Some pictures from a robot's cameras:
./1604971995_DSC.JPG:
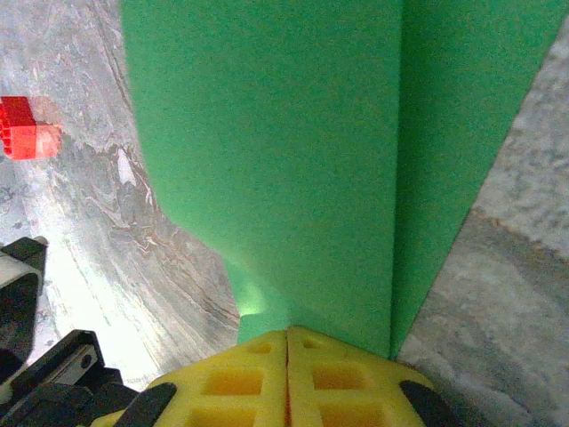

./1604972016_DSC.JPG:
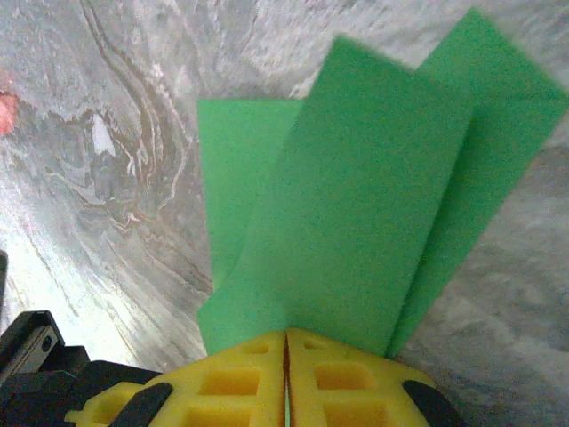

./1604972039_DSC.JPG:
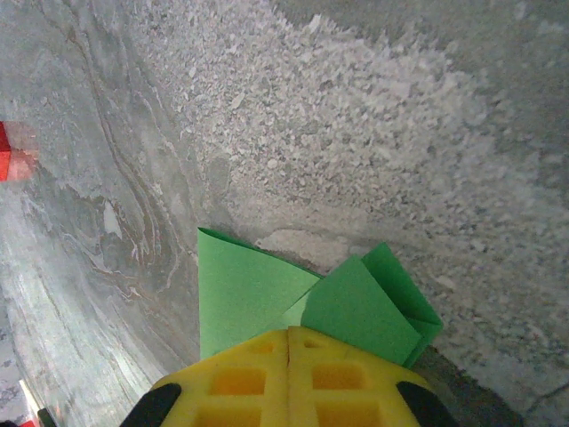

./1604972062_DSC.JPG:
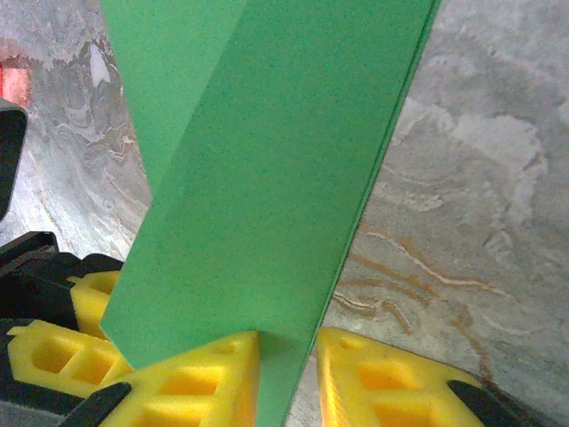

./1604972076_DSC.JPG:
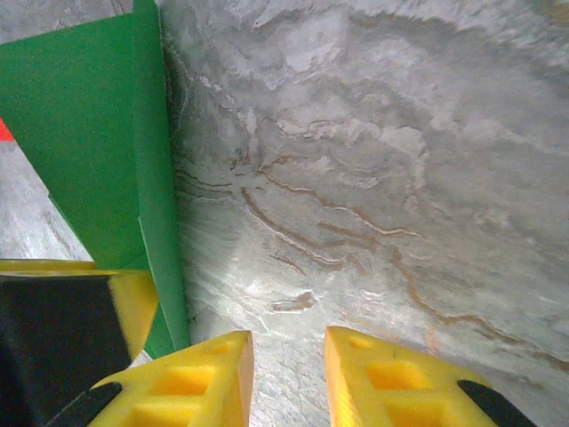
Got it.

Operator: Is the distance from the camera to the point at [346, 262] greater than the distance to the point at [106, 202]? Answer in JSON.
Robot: {"result": false}
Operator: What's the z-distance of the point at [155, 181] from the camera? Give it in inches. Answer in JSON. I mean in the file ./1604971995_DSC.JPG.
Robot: {"result_in": 5.5}
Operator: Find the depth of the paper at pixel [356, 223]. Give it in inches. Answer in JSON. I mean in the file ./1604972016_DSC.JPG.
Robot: {"result_in": 2.7}
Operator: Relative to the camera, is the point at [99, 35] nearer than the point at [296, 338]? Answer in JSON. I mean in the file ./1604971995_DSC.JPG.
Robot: {"result": false}
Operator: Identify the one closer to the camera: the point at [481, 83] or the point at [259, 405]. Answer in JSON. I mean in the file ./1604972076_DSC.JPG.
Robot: {"result": "point at [481, 83]"}
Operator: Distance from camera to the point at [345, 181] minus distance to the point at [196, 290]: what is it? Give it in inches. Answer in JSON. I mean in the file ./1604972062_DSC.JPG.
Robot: {"result_in": -1.2}
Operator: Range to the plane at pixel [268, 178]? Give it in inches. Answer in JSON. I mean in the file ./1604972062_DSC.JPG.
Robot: {"result_in": 3.4}
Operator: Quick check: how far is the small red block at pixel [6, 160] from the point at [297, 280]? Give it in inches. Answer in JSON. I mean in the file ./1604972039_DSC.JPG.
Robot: {"result_in": 14.2}
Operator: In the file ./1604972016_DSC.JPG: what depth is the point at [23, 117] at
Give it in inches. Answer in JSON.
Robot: {"result_in": 8.9}
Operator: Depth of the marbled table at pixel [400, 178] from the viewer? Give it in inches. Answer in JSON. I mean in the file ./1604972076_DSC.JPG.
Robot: {"result_in": 3.8}
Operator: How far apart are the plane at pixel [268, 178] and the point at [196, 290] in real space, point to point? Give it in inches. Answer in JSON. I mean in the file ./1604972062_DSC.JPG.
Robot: {"result_in": 1.7}
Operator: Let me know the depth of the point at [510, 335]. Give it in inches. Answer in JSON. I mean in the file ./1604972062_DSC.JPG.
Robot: {"result_in": 2.4}
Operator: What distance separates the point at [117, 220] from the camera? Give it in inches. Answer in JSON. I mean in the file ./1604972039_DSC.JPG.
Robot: {"result_in": 6.6}
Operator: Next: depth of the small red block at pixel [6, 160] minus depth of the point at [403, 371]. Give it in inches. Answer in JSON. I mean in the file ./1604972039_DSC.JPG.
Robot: {"result_in": 10.1}
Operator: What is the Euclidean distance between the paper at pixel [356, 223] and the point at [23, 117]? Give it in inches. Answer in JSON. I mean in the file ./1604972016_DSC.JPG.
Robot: {"result_in": 9.9}
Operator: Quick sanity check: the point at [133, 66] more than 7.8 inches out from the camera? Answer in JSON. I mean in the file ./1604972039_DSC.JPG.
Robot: {"result": false}
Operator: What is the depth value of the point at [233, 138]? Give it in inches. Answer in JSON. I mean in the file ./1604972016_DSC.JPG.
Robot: {"result_in": 3.5}
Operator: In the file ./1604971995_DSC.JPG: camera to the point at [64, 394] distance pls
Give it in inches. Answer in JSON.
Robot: {"result_in": 4.8}
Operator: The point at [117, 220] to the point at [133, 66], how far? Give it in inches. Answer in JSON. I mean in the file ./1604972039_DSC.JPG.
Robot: {"result_in": 2.9}
